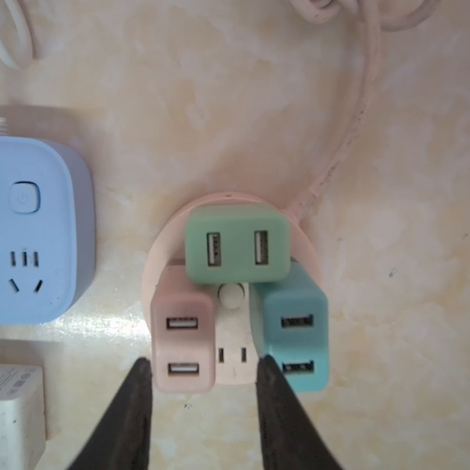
**To shrink the gap between the pink plug located at (x=182, y=330) and the teal plug located at (x=297, y=330), which way in the picture should the pink plug located at (x=182, y=330) be slid, left or right? Answer in JSON.**
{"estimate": "right"}

**Is it untrue that the pink plug located at (x=182, y=330) is not right of the teal plug located at (x=297, y=330)? Answer in JSON.**
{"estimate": "no"}

